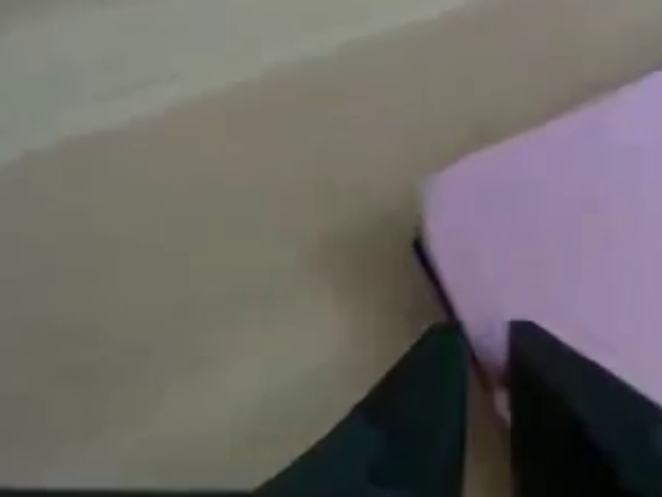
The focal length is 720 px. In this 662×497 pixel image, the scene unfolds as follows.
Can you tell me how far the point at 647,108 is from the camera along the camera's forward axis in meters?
0.14

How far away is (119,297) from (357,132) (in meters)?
0.05

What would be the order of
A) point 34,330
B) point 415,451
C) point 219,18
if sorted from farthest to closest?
point 219,18, point 34,330, point 415,451

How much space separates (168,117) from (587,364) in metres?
0.08

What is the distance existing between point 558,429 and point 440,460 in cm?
1.5

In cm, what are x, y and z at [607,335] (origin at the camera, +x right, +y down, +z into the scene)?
(5.0, 1.6, 12.5)

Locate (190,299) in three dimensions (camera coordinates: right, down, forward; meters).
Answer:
(-0.023, 0.008, 0.122)

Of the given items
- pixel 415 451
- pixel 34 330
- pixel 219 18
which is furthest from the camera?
pixel 219 18

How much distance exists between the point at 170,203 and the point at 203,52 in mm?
30

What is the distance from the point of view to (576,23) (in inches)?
6.36

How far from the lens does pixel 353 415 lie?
7.4 cm

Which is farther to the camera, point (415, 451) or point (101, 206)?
point (101, 206)

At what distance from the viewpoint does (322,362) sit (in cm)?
12.5

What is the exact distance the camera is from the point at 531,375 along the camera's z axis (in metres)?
0.08

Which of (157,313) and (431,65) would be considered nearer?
(157,313)

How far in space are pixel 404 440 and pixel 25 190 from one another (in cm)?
8.1

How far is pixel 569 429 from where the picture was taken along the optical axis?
0.226 ft

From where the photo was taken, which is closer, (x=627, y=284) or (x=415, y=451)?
(x=415, y=451)

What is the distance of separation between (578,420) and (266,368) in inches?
2.50

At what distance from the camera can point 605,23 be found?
16.4 centimetres

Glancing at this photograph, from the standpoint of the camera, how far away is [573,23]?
161 millimetres

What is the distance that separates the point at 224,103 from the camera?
13.3 cm

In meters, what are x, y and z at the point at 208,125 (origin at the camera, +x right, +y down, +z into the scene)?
(-0.021, -0.022, 0.131)
